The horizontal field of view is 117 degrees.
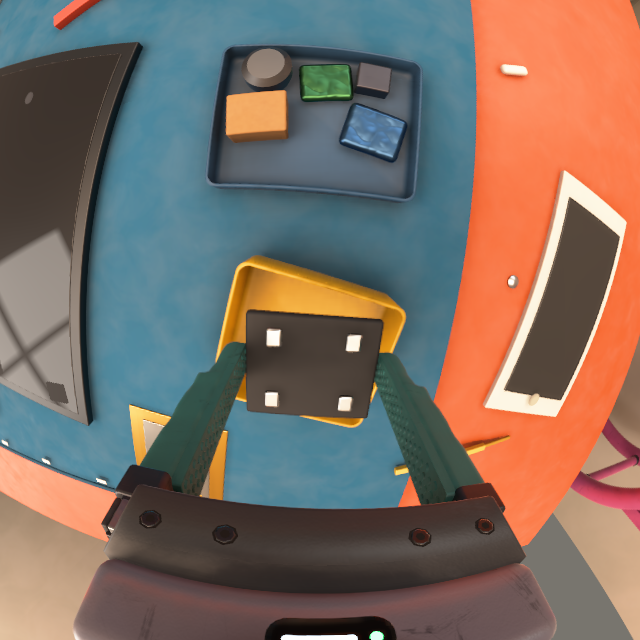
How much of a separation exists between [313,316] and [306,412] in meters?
0.056

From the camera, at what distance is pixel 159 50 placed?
0.678 ft

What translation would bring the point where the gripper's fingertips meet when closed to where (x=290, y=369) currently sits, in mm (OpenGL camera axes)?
(-11, -3, 5)

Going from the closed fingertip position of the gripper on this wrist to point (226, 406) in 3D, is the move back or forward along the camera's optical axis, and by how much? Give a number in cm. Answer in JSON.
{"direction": "back", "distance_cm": 4.6}

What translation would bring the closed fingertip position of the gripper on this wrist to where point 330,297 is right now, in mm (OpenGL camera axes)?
(14, 44, -125)

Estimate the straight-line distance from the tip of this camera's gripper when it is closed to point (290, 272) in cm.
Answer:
9.3

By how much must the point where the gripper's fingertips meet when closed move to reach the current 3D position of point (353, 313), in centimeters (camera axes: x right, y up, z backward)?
(3.7, 2.9, -13.1)

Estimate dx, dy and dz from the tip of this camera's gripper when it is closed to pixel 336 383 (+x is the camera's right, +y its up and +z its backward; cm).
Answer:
(1.3, -1.1, 0.2)

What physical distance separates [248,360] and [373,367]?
2.59 inches

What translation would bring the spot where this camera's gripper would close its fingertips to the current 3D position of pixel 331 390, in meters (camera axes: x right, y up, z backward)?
(0.011, -0.016, 0.001)

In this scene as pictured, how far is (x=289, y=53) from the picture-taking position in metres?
0.211

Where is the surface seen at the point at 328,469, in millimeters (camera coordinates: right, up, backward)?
(11, -187, -361)

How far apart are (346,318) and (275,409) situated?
65 millimetres

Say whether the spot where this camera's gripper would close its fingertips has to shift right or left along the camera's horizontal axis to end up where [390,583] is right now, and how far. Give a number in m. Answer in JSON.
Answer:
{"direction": "right", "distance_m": 0.016}

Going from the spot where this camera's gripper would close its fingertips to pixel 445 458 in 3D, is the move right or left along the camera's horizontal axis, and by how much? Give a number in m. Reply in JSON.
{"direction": "right", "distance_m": 0.043}

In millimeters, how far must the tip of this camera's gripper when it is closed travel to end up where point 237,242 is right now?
161

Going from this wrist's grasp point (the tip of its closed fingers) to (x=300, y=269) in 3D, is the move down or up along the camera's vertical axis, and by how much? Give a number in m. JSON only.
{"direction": "up", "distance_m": 0.066}

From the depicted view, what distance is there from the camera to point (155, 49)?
205 mm

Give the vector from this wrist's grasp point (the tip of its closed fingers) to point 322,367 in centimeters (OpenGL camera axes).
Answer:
(0.6, -0.2, 0.5)

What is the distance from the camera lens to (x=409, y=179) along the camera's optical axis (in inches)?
9.91
